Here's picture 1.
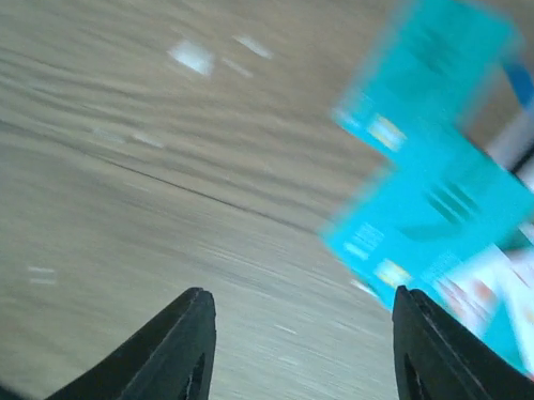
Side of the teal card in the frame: right.
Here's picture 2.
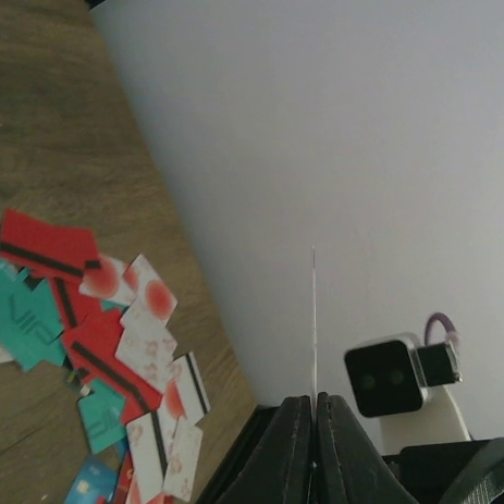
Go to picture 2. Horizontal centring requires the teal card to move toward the right.
